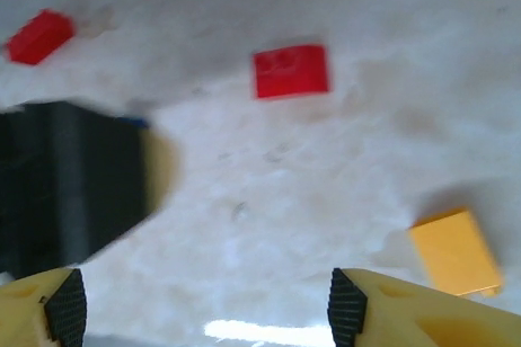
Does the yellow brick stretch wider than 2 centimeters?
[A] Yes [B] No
[A] Yes
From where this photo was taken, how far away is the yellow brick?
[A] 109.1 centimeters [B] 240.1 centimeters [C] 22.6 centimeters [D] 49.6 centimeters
[C] 22.6 centimeters
